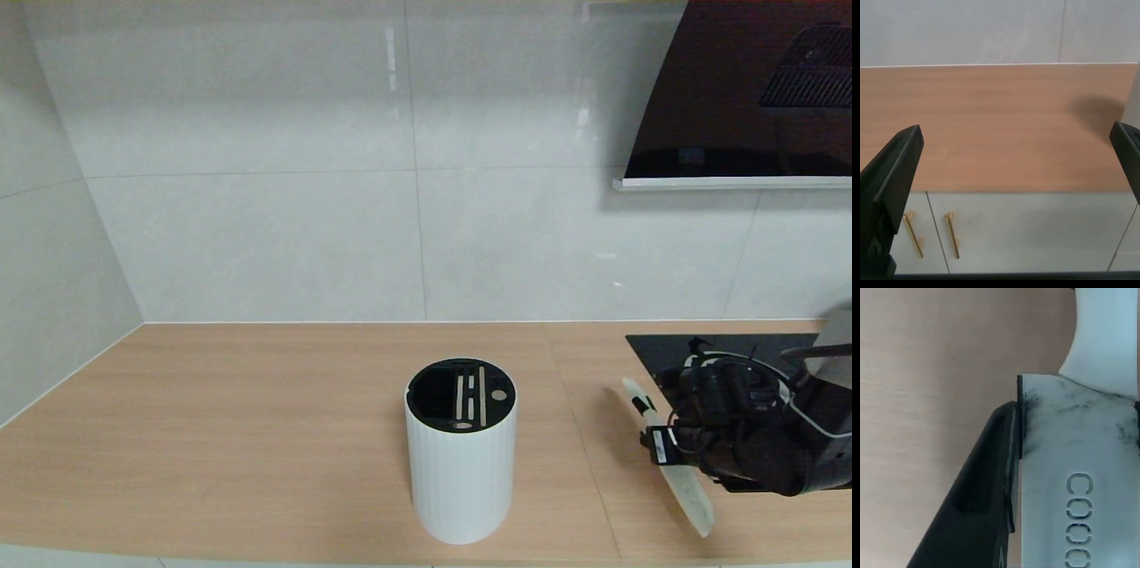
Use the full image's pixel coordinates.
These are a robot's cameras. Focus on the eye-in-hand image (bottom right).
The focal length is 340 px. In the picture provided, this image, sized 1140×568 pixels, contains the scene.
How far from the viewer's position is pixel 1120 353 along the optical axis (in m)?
0.120

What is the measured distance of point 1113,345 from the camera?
120mm

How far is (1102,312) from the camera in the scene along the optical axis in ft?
0.397

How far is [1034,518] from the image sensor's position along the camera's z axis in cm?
12.1

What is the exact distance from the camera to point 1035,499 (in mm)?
122
